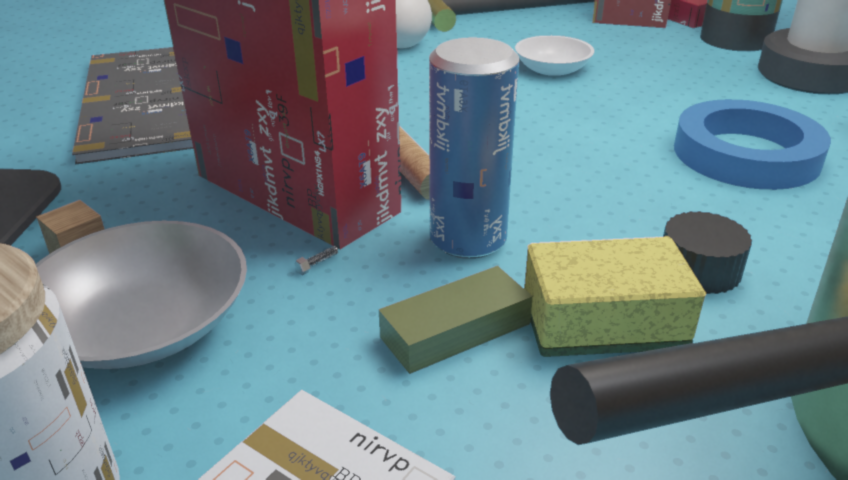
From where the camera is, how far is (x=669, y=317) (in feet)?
1.33

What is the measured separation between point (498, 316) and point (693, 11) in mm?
605

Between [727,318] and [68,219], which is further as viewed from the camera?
[68,219]

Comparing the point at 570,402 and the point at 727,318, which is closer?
the point at 570,402

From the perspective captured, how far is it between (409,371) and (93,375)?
172 mm

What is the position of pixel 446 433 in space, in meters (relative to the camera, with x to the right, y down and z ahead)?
(0.011, 0.096, 0.371)

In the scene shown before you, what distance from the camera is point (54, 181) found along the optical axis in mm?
563

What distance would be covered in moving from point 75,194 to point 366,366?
299 millimetres

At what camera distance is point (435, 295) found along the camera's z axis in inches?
16.86

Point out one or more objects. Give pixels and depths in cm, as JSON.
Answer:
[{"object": "bowl", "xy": [554, 53], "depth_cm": 78.9}]

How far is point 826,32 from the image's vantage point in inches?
27.50

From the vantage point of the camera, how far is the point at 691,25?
2.866 ft

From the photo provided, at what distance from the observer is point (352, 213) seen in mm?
498

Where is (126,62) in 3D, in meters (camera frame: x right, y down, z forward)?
(-0.307, -0.183, 0.769)

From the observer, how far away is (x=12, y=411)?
26.6cm

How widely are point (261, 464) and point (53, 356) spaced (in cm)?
9.7

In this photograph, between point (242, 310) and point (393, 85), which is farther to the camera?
point (393, 85)

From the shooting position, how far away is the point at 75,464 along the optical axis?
300mm
